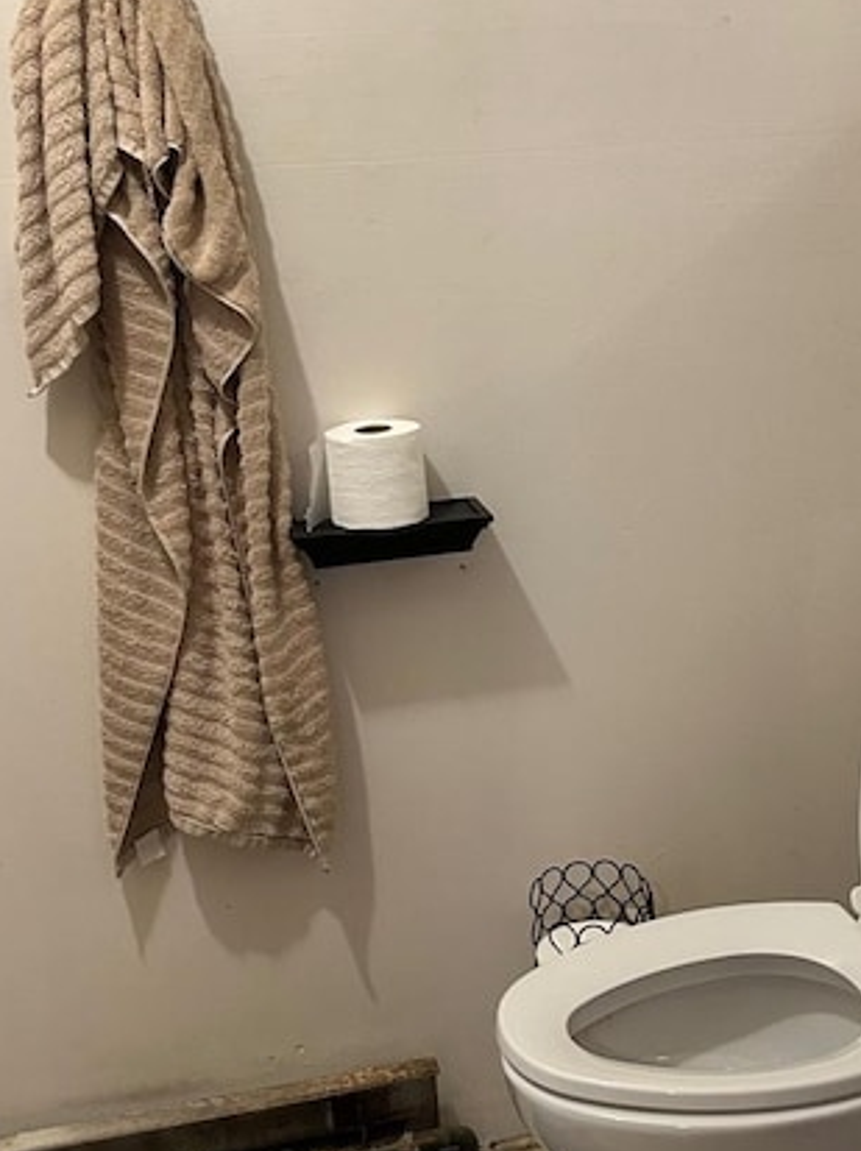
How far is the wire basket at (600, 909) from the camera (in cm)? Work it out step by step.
Opposite edges: (528, 910), (654, 892)
True size ≈ 16.2 cm
Size in the image = sqrt((654 - 528)^2 + (910 - 892)^2) = 127 px
Focal length ≈ 1700 px
Distance from the camera = focal length * true size / size in the image = 1700 * 16.2 / 127 = 216.9 cm
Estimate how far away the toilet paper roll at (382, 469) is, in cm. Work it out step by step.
Opposite edges: (375, 420), (375, 532)
True size ≈ 12.2 cm
Size in the image = 532 - 420 = 112 px
Distance from the camera = focal length * true size / size in the image = 1700 * 12.2 / 112 = 185.2 cm
